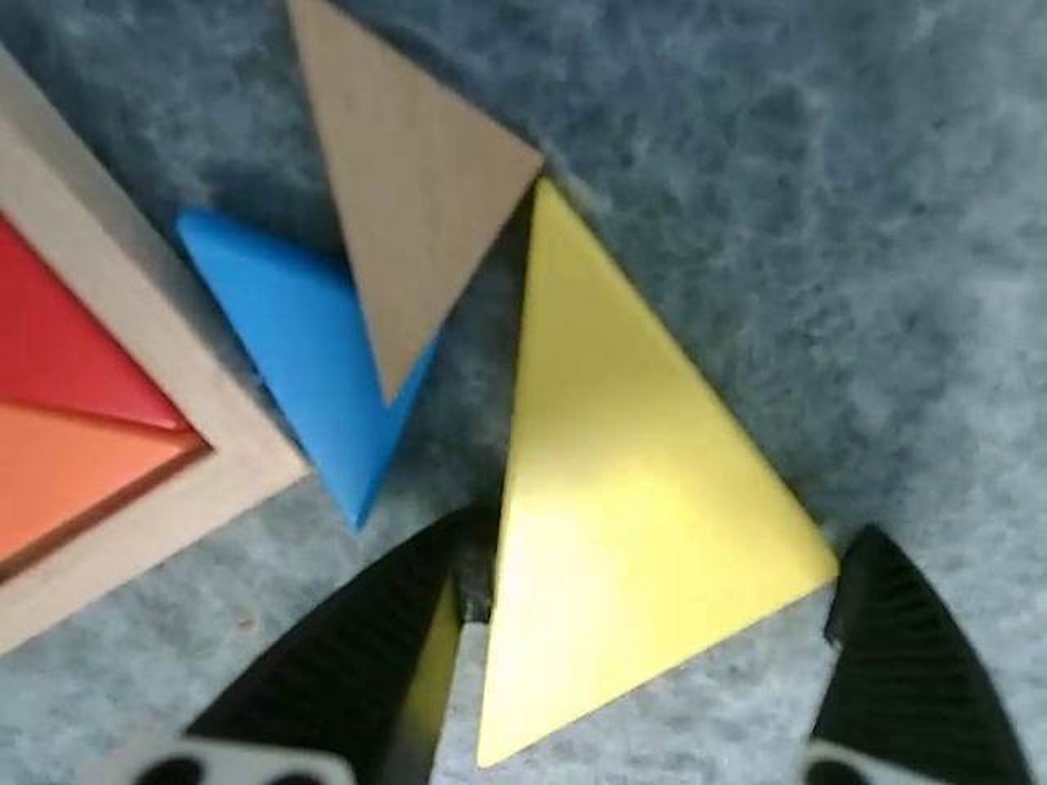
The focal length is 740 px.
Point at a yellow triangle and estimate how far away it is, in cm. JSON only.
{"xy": [622, 524], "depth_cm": 10.5}
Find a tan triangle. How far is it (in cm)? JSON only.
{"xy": [409, 182], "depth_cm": 8.4}
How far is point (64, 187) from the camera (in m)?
0.09
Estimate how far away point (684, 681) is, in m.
0.13
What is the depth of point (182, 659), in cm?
13.1
